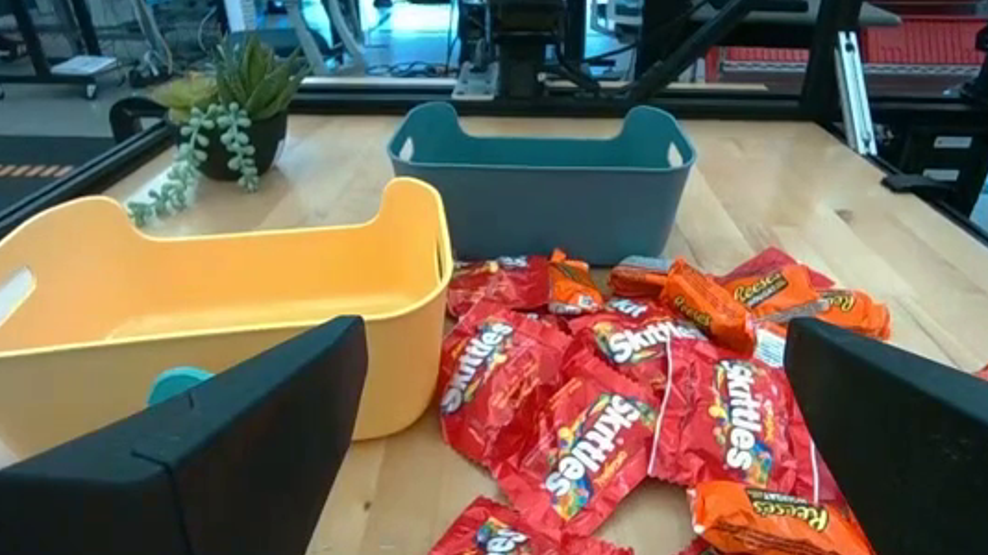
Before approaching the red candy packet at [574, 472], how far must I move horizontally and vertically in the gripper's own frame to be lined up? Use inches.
right by 0.3 inches / down by 4.8 inches

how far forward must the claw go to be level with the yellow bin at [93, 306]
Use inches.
about 7.6 inches

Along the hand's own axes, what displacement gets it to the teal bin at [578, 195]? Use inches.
right by 0.7 inches / down by 1.8 inches / forward by 10.5 inches

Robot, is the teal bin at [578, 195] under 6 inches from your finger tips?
no

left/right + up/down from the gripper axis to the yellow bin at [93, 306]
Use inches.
left by 9.8 inches / down by 3.5 inches

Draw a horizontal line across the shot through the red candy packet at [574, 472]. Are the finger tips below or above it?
above

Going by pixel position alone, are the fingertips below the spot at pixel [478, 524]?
no

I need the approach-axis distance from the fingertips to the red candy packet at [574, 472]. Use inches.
about 4.2 inches

